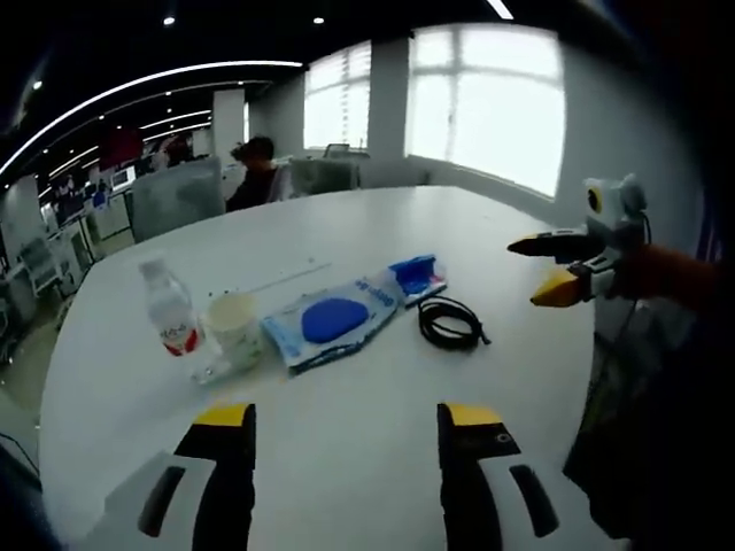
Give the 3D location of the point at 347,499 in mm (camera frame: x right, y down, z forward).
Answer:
(-11, 206, 174)

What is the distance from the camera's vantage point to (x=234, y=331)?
254mm

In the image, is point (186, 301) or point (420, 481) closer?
point (420, 481)

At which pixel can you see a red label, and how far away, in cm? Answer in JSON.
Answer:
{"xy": [188, 341], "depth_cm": 22.3}

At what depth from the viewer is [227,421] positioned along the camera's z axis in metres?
0.079

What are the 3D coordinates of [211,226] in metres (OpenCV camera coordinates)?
(-0.550, -0.238, 0.776)

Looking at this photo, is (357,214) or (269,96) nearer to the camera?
(357,214)

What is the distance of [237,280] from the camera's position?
1.573 feet

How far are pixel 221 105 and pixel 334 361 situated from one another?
6129 mm

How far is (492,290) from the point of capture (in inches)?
18.76

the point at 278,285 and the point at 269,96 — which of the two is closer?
the point at 278,285

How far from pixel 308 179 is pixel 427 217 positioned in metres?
1.088

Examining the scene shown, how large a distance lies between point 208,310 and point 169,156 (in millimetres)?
5763

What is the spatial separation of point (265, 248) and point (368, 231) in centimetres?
29.8

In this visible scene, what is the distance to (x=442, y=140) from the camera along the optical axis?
2264 millimetres

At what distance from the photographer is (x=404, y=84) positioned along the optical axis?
86.38 inches

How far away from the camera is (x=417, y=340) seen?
14.20 inches

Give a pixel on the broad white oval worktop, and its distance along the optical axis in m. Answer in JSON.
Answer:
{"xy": [345, 413], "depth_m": 0.260}

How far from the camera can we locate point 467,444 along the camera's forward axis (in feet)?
0.230
